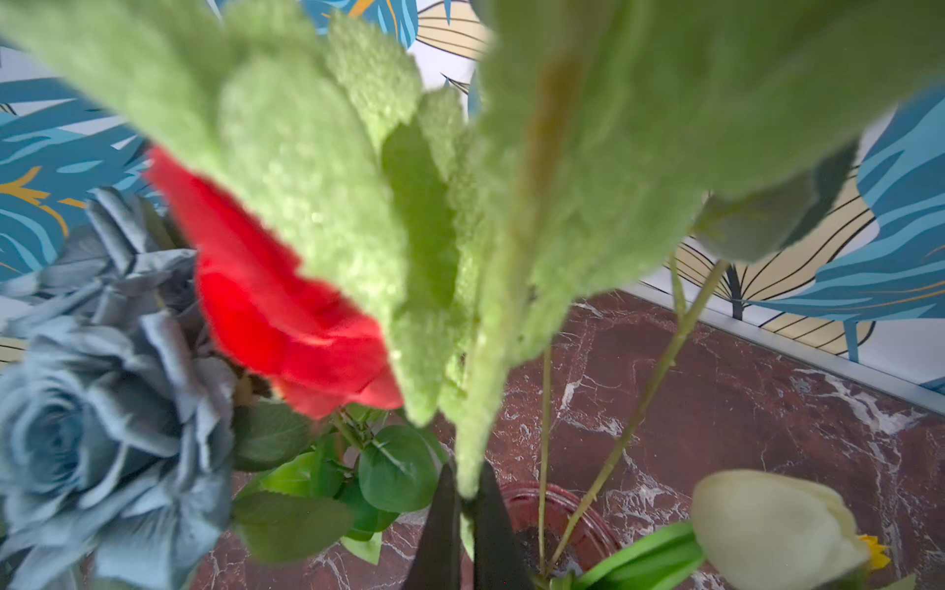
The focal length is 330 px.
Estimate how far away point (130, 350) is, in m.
0.103
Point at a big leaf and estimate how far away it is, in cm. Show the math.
Position in the image: (287, 527)
Endpoints: (233, 523), (342, 535)
Apparent size = √((342 − 233)² + (535 − 523)²) = 110 px
Physical size ≈ 4.4 cm
Distance = focal length × physical size ÷ apparent size = 330 × 4.4 ÷ 110 = 13.2 cm
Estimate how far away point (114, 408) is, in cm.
9.5
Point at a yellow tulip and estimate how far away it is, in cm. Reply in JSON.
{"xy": [775, 525], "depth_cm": 10.6}
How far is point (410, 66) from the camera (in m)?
0.065
